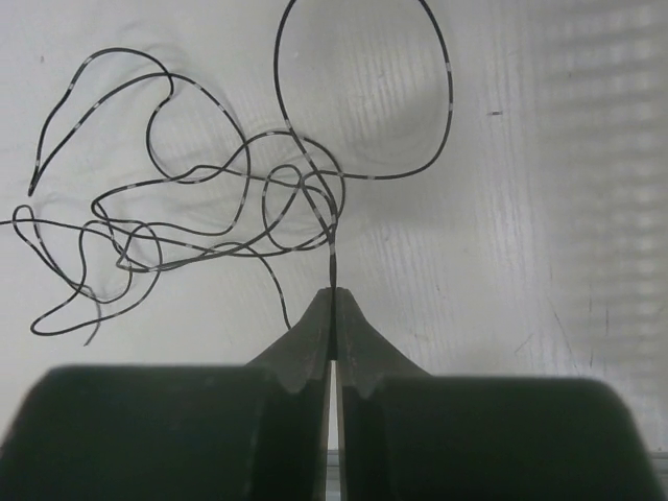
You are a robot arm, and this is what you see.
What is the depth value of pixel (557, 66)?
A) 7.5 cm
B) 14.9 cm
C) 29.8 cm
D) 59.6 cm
B
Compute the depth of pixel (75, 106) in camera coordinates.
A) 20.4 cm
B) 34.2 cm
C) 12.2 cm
A
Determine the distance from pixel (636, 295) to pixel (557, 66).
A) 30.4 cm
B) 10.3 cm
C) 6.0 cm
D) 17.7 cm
B
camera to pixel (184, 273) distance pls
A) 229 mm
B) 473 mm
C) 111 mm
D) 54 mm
A
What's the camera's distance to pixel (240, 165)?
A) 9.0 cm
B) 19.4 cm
B
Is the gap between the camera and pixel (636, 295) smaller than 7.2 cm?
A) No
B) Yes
A
